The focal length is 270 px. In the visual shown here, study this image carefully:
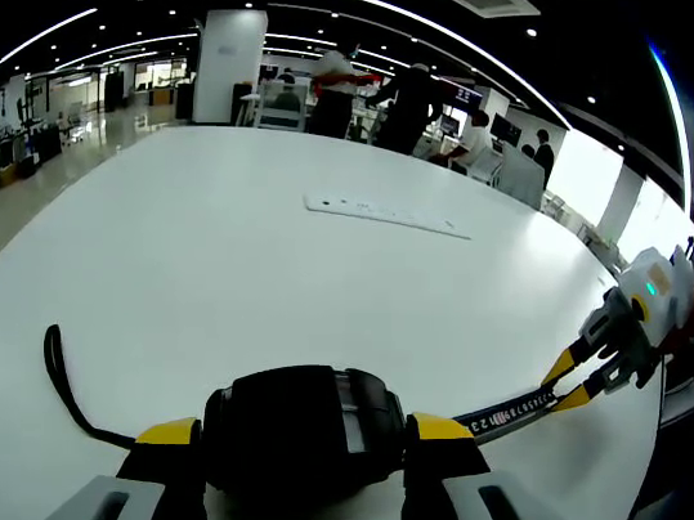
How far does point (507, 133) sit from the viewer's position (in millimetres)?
3312

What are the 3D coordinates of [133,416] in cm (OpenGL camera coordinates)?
(-12.7, -9.2, -10.7)

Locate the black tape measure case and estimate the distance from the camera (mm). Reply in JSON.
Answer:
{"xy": [301, 431], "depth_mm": 67}

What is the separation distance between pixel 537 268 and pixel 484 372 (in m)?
0.388

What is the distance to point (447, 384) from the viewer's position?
0.643ft

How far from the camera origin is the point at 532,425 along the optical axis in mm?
176

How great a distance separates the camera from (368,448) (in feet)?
0.231

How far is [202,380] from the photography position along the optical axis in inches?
5.72

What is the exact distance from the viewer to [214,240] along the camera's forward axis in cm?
26.3

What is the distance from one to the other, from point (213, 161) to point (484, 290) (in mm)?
505

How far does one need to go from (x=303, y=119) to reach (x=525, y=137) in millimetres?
5161

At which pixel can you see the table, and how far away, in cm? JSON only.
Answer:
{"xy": [304, 269], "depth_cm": 26.3}

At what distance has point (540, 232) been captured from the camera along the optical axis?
758 millimetres

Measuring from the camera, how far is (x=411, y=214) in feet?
1.503

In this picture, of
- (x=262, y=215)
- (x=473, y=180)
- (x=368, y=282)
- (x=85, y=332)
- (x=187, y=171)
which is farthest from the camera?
(x=473, y=180)

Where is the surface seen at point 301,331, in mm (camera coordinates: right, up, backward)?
(-34, -55, -202)

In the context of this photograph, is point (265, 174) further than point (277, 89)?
No

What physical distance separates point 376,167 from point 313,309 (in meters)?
0.520
